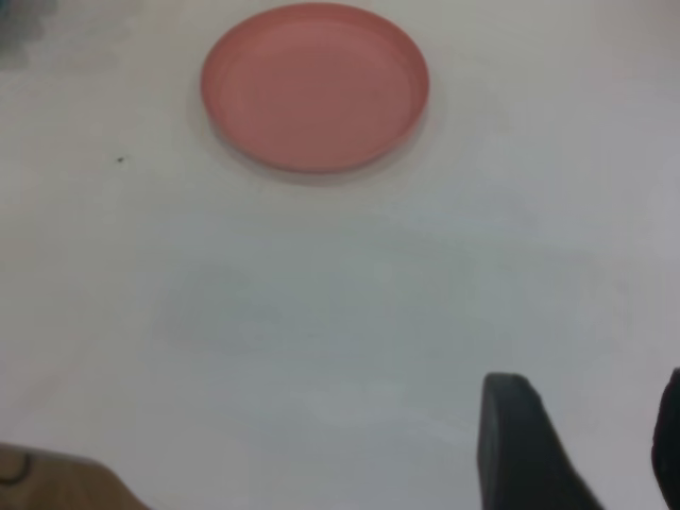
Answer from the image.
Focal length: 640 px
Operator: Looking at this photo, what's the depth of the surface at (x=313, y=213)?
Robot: 0.525 meters
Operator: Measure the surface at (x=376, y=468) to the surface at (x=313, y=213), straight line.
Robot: 0.207 meters
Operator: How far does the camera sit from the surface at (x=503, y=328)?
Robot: 0.471 meters
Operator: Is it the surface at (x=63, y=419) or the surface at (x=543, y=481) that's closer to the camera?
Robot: the surface at (x=543, y=481)
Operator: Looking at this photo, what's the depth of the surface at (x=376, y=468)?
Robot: 0.420 meters
